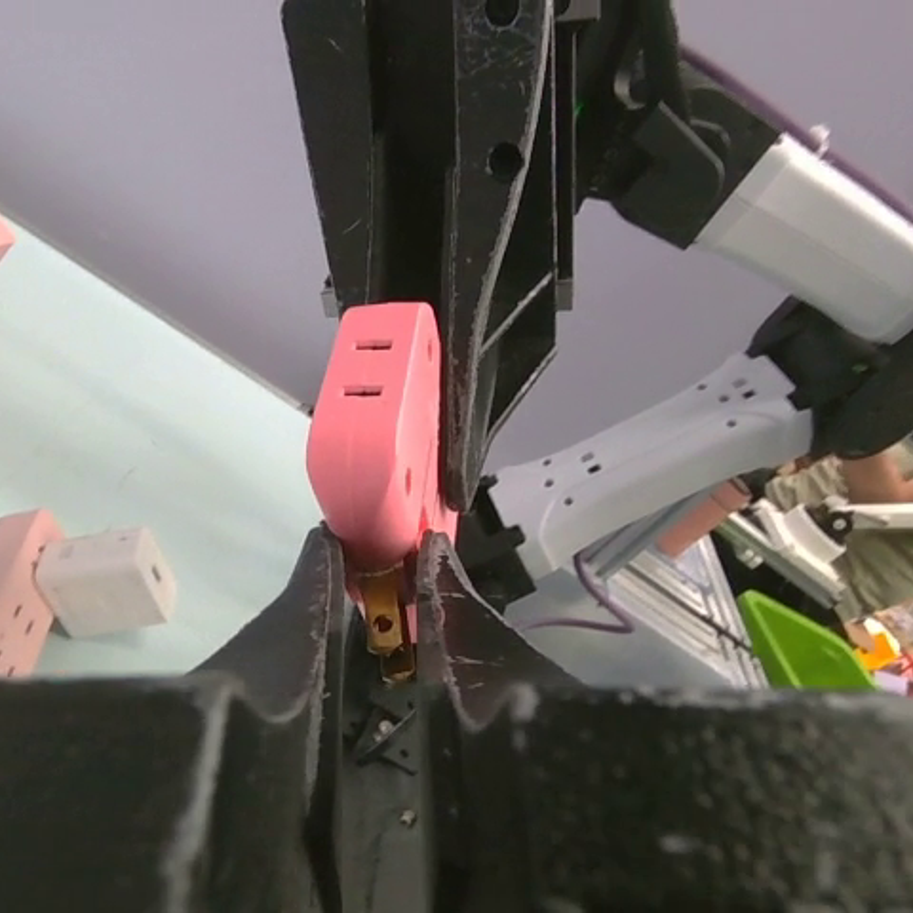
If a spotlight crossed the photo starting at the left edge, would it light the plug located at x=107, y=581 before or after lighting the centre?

before

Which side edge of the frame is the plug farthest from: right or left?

right

